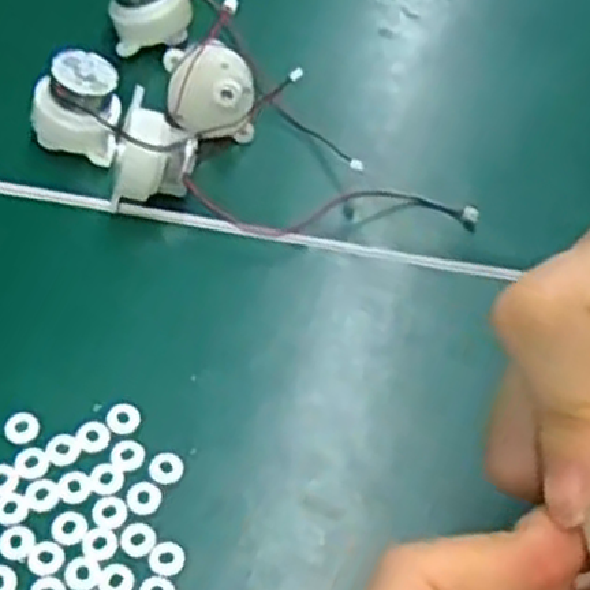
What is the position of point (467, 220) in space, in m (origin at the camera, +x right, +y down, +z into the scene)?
(0.064, -0.027, 0.381)

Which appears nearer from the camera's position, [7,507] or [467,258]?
[7,507]

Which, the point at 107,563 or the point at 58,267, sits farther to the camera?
the point at 58,267

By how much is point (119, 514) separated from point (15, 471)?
3.6 cm

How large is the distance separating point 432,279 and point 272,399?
0.248 ft

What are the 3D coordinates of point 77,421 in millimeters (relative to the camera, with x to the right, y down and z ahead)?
(-70, 41, 324)

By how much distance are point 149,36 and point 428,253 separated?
145mm

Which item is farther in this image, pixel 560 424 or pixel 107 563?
pixel 107 563

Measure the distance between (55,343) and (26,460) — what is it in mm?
45

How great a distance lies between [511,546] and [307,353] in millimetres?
159

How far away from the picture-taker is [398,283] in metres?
0.37

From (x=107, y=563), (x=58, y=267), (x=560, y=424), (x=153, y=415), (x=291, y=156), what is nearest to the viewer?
(x=560, y=424)

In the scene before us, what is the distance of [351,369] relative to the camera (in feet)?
1.14

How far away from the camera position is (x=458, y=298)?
1.191 feet

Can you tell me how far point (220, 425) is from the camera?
329 millimetres

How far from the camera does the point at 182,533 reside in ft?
1.00

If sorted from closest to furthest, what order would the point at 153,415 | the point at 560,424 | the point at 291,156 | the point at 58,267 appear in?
the point at 560,424
the point at 153,415
the point at 58,267
the point at 291,156

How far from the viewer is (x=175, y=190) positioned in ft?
1.21

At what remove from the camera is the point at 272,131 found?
0.40 meters

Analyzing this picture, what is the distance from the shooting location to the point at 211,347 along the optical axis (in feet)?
1.14

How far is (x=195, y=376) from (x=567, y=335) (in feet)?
0.56

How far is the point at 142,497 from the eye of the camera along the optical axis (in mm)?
310

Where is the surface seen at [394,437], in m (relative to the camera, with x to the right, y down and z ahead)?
(0.033, 0.047, 0.335)
